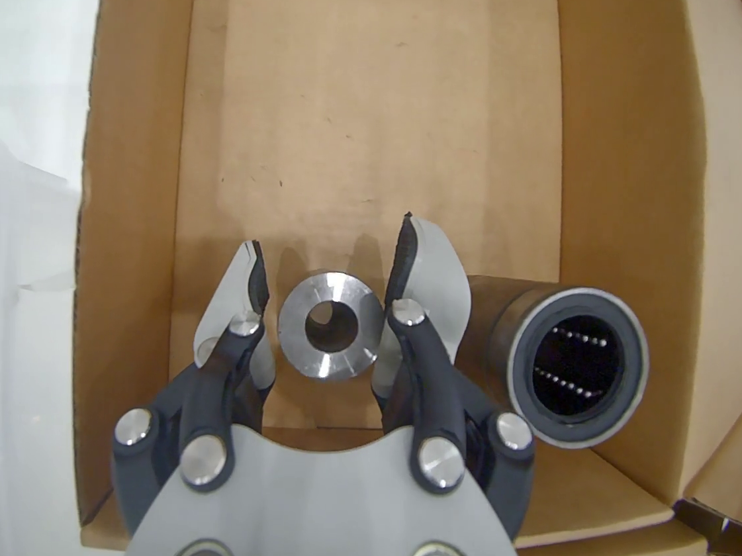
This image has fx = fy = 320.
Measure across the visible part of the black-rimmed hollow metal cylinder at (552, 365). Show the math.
Actual size ≈ 4.7 cm
Endpoints: (541, 438), (565, 286)
Size in pixels = √((565 - 541)² + (438 - 286)²) = 154 px
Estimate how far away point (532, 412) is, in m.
0.091
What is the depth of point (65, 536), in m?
0.150
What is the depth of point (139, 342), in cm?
12.1
